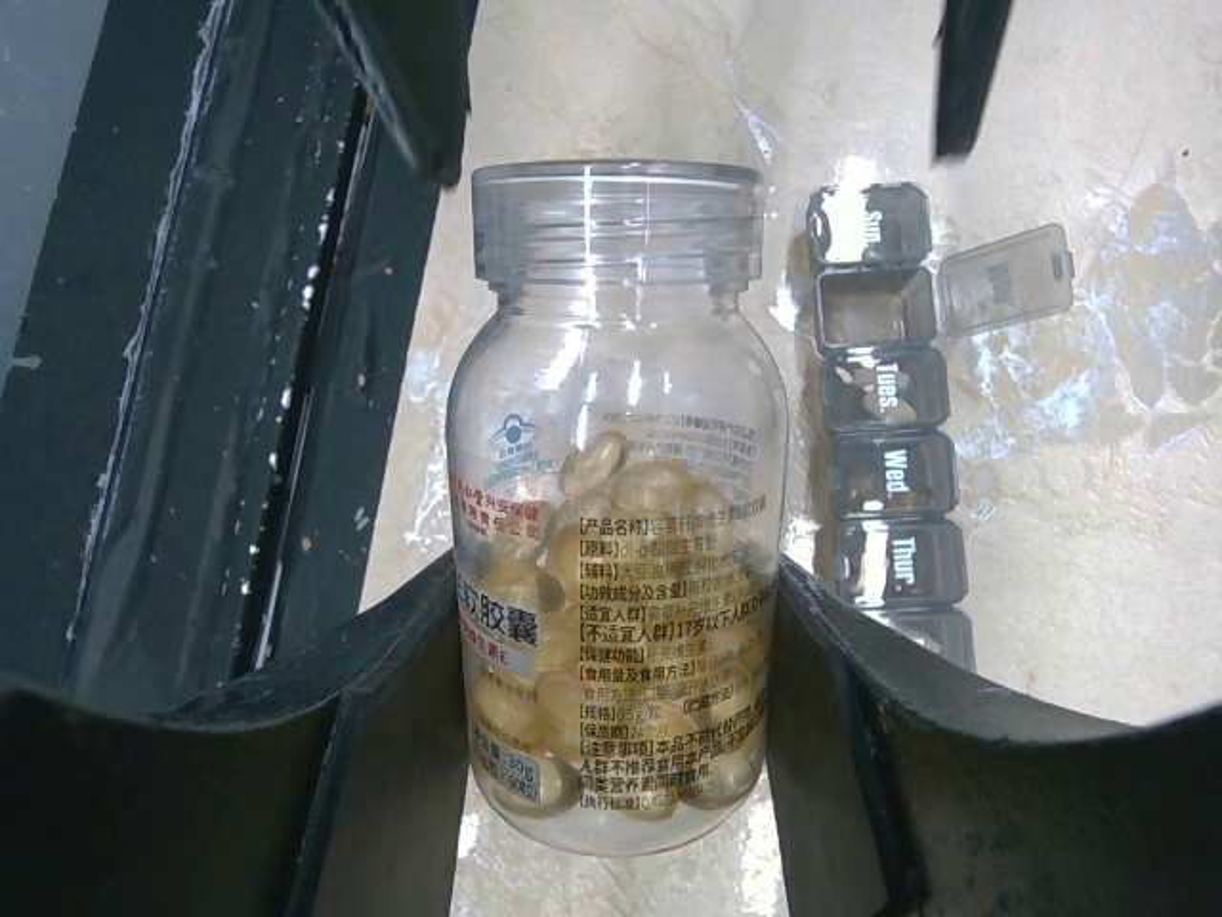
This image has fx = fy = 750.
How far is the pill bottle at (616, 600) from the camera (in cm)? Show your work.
Real size: about 9.3 cm
Edge pixels: (616, 163), (616, 854)
Apparent size = 854 - 163 = 691 px
Distance = focal length * real size / apparent size = 750 * 9.3 / 691 = 10.1 cm
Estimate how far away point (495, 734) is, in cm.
10.8
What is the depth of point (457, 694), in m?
0.119
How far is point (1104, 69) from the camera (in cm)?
27.6
